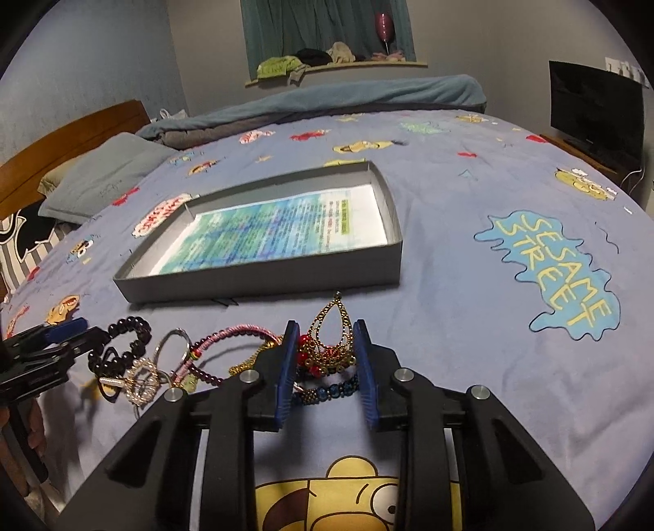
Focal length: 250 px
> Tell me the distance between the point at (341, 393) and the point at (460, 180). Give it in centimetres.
Straight line: 31.2 cm.
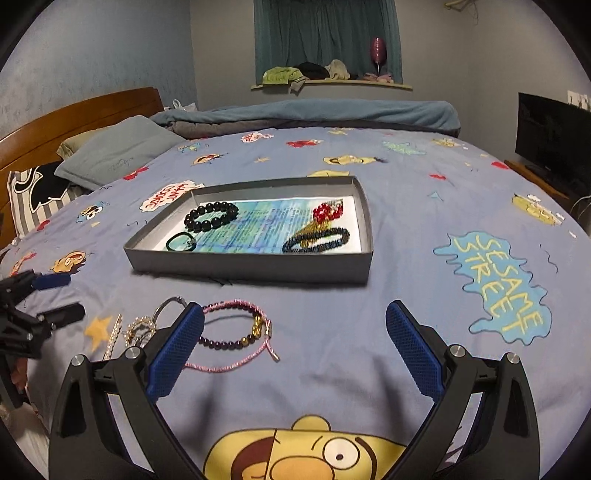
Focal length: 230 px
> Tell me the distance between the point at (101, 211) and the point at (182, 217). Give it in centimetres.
Straight line: 35.8 cm.
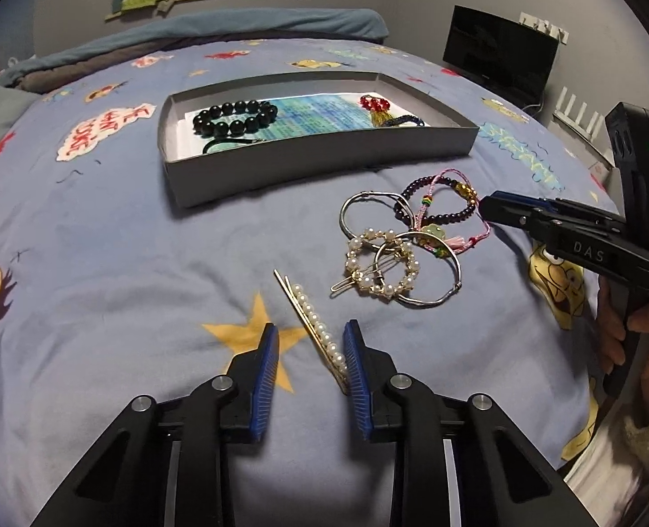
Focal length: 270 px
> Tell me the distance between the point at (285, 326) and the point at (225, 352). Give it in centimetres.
Straight line: 2.9 cm.
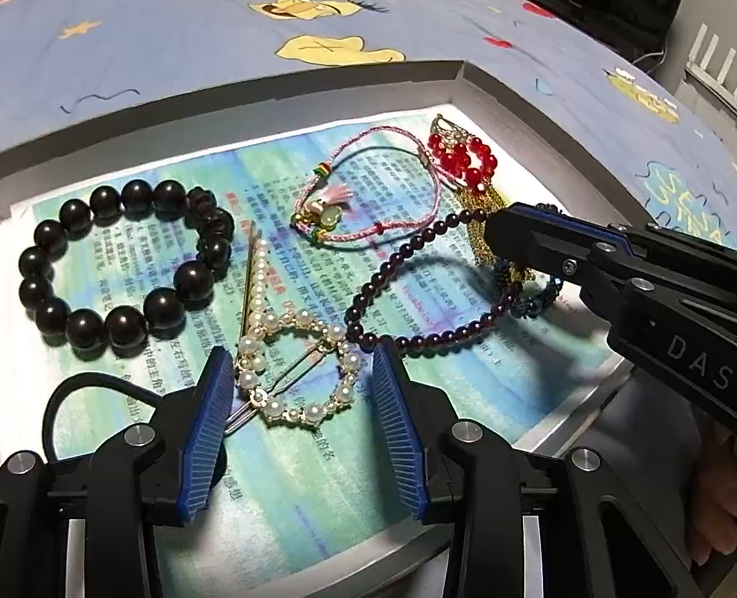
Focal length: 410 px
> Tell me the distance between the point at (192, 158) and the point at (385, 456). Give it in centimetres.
Straight line: 15.8 cm.
